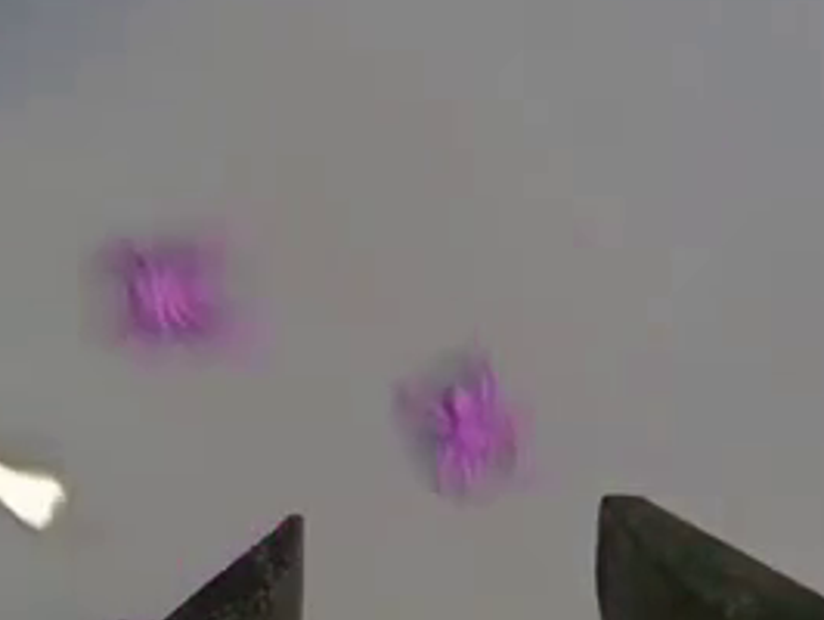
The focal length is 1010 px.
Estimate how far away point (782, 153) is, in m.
0.282
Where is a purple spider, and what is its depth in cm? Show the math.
Position in the image: (453, 404)
Edges: (440, 378), (490, 485)
Apparent size = √((490 - 440)² + (485 - 378)²) = 118 px
Actual size ≈ 2.7 cm
Depth = focal length · actual size / apparent size = 1010 · 2.7 / 118 = 23.1 cm
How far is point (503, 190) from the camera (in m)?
0.243
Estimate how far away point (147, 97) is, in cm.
21.1
